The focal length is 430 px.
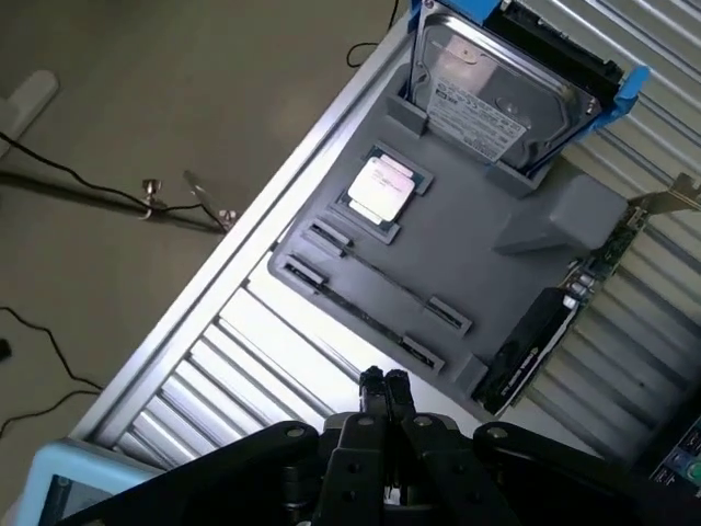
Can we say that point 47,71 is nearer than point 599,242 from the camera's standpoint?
No

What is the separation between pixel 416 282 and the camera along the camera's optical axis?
0.336 metres

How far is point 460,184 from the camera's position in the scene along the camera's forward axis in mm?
338

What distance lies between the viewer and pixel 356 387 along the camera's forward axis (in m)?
0.350

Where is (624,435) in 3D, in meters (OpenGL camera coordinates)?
(0.215, -0.131, -0.334)

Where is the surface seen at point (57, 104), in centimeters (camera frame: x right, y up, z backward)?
(-94.0, 52.6, -137.2)

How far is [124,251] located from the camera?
1345 mm

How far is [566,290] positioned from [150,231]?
131.7 cm

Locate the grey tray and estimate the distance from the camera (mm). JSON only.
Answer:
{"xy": [482, 241], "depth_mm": 334}

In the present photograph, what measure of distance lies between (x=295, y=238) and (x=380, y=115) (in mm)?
120

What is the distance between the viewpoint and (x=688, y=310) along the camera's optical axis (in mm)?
334

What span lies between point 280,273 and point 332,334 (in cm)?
6.5

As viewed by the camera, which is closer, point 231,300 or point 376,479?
point 376,479

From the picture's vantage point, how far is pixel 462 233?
1.100 ft

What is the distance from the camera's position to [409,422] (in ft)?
0.370

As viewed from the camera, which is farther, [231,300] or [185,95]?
[185,95]

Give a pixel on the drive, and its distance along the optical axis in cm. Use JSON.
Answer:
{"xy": [494, 92], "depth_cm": 22.9}

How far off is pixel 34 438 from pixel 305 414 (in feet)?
4.716

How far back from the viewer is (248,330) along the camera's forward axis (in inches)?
14.17
